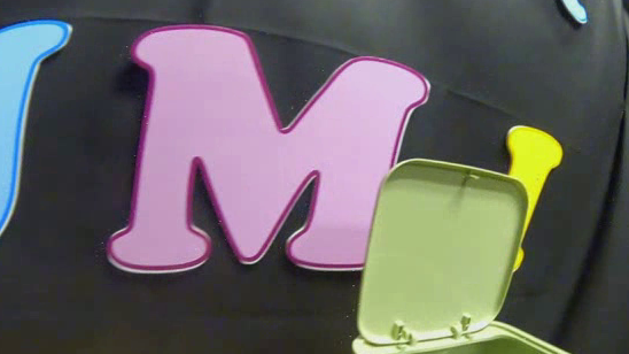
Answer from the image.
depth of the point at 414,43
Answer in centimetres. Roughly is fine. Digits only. 48
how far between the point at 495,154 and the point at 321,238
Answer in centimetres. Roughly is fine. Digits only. 32
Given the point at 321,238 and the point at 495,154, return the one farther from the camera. point at 495,154
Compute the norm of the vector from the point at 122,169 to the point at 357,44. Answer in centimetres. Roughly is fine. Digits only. 32
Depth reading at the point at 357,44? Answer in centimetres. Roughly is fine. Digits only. 45
